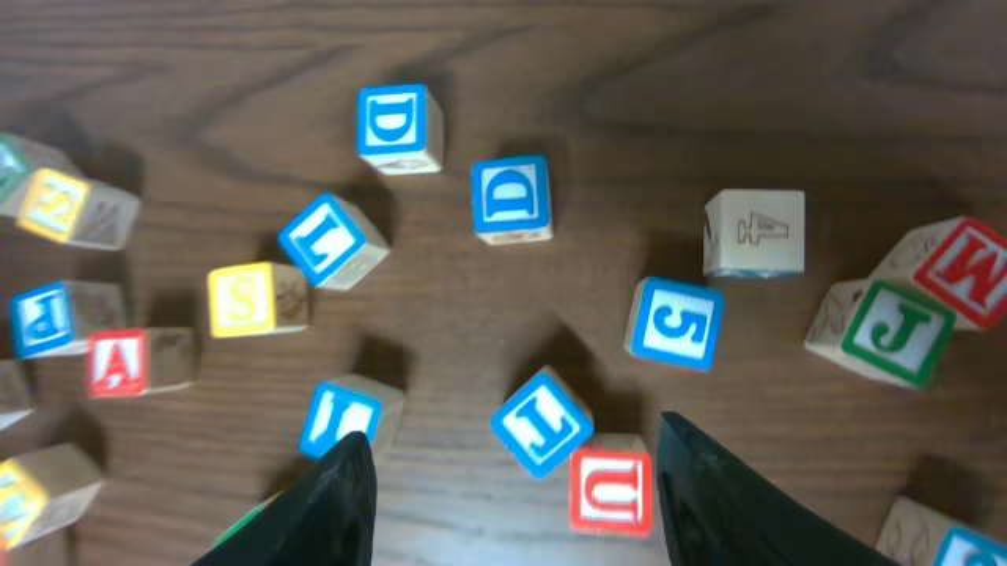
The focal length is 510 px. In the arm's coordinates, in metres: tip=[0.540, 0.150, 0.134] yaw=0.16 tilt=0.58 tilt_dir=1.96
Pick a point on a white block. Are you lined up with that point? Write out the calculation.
White block: pixel (752, 222)
Spot straight below the gripper: (538, 408)
Gap right in the image ≈ 0.080 m
Gap up in the image ≈ 0.071 m
Image right, in the arm's axes = (cos(yaw), sin(yaw)) = (cos(0.16), sin(0.16)) = (0.987, 0.159)
Image up, in the arm's axes = (-sin(yaw), cos(yaw)) = (-0.159, 0.987)
Move = gap right × image right + gap up × image up = 0.080 × (0.987, 0.159) + 0.071 × (-0.159, 0.987) = (0.068, 0.083) m
Goal = tip + move = (0.540, 0.150) + (0.068, 0.083) = (0.608, 0.233) m
Length of the move = √(0.068² + 0.083²) = 0.107 m
Lined up (within 0.02 m)? 0.107 ≥ 0.02, so no
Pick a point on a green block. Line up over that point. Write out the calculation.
Green block: pixel (897, 337)
Spot straight below the gripper: (538, 408)
Gap right in the image ≈ 0.128 m
Gap up in the image ≈ 0.028 m
Image right, in the arm's axes = (cos(yaw), sin(yaw)) = (cos(0.16), sin(0.16)) = (0.987, 0.159)
Image up, in the arm's axes = (-sin(yaw), cos(yaw)) = (-0.159, 0.987)
Move = gap right × image right + gap up × image up = 0.128 × (0.987, 0.159) + 0.028 × (-0.159, 0.987) = (0.122, 0.048) m
Goal = tip + move = (0.540, 0.150) + (0.122, 0.048) = (0.662, 0.198) m
Length of the move = √(0.122² + 0.048²) = 0.131 m
Lined up to begin with (within 0.02 m)? 0.131 ≥ 0.02, so no
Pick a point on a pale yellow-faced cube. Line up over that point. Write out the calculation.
Pale yellow-faced cube: pixel (257, 290)
Spot straight below the gripper: (538, 408)
Gap right in the image ≈ -0.121 m
Gap up in the image ≈ 0.047 m
Image right, in the arm's axes = (cos(yaw), sin(yaw)) = (cos(0.16), sin(0.16)) = (0.987, 0.159)
Image up, in the arm's axes = (-sin(yaw), cos(yaw)) = (-0.159, 0.987)
Move = gap right × image right + gap up × image up = -0.121 × (0.987, 0.159) + 0.047 × (-0.159, 0.987) = (-0.127, 0.027) m
Goal = tip + move = (0.540, 0.150) + (-0.127, 0.027) = (0.413, 0.177) m
Length of the move = √((-0.127)² + 0.027²) = 0.130 m
Lined up to begin with (within 0.02 m)? 0.130 ≥ 0.02, so no
